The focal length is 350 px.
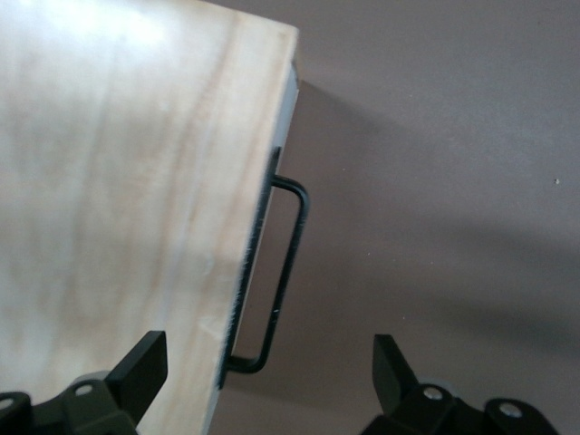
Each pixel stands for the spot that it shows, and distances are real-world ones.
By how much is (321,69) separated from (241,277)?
0.860 feet

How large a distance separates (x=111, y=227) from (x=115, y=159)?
4.1 cm

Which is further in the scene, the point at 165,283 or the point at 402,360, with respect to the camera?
the point at 165,283

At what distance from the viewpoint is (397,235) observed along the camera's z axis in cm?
42.2

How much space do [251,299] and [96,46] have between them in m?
0.333

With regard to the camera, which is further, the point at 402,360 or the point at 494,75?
the point at 494,75

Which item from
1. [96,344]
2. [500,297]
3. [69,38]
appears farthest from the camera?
[500,297]

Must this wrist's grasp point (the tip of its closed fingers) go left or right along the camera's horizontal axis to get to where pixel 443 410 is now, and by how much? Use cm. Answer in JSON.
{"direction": "right", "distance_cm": 5.2}

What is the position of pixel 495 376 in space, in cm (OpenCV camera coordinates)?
(26.9, 20.6, 46.2)

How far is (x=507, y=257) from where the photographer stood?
42.3 cm

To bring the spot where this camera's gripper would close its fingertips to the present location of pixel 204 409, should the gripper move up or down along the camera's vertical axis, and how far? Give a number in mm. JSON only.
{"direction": "down", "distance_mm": 68}

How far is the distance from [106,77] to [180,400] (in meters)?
0.209

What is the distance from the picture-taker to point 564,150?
0.391 meters

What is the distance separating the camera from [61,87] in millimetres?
191

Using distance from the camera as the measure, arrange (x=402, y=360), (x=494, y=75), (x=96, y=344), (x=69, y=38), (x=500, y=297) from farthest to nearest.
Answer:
(x=500, y=297) > (x=494, y=75) > (x=96, y=344) > (x=69, y=38) > (x=402, y=360)

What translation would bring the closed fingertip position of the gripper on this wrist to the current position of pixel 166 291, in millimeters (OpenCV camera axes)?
(-69, -18, 55)

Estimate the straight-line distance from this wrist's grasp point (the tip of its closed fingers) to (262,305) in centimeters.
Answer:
29.4

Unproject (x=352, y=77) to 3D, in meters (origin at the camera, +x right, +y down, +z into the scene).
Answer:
(0.065, -0.156, 0.380)

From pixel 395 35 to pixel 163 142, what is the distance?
0.961 feet

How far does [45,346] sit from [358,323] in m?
0.336

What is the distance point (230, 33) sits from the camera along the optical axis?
18.1 cm

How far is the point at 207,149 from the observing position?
7.73 inches

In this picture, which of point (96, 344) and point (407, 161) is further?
point (407, 161)

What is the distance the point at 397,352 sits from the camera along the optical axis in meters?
0.131

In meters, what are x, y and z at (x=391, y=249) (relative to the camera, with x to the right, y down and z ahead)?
(0.119, 0.034, 0.427)

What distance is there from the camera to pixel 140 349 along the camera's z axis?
0.130 metres

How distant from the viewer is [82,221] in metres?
0.210
